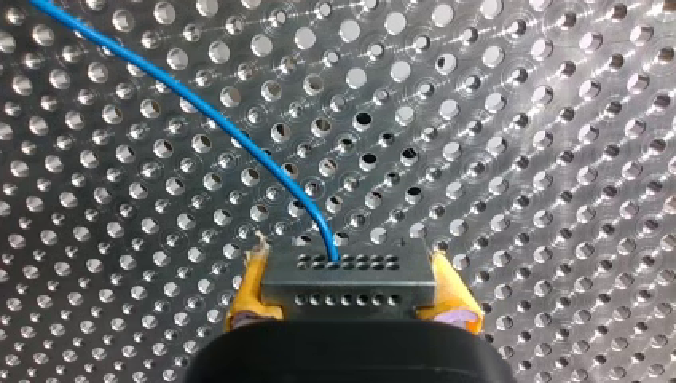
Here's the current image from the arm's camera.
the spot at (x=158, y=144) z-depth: 239 mm
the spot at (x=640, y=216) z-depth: 233 mm
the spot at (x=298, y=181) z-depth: 241 mm
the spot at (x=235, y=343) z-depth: 83 mm
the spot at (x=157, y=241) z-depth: 262 mm
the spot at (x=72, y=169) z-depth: 249 mm
